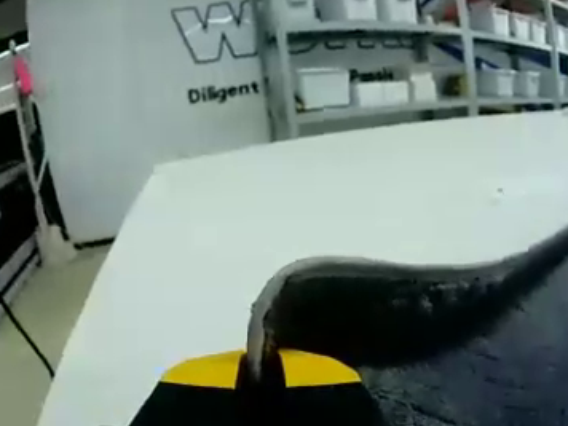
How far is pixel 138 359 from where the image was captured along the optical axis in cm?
19.0

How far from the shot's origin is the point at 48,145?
1.953 metres

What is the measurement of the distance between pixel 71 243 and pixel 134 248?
2346 millimetres

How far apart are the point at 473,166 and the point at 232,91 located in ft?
7.102

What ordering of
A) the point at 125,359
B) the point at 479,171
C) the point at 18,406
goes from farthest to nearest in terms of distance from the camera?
the point at 18,406 → the point at 479,171 → the point at 125,359

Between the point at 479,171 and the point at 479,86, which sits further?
the point at 479,86

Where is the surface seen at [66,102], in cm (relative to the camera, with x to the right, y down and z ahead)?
(-151.6, -76.9, 193.0)

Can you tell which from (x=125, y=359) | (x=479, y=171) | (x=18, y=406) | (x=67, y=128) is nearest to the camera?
(x=125, y=359)

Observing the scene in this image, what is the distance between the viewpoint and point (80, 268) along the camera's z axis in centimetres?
196.9

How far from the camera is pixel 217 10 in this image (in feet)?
7.029

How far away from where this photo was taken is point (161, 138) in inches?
90.48

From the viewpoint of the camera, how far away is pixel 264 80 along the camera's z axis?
241.0 cm

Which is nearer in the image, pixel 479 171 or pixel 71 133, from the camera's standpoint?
pixel 479 171

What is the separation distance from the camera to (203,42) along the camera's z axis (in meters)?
2.191

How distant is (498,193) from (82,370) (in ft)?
1.534

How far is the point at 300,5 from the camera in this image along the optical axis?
1857mm

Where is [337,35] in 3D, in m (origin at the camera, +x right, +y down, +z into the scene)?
(0.452, -1.400, 2.421)

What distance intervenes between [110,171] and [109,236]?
0.510 metres

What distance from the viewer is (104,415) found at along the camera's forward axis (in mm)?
144

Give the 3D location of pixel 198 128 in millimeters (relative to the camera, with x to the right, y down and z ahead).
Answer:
(-620, -619, 2371)

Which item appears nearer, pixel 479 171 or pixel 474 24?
pixel 479 171

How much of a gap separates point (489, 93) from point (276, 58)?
1945 mm

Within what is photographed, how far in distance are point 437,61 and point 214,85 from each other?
2075mm
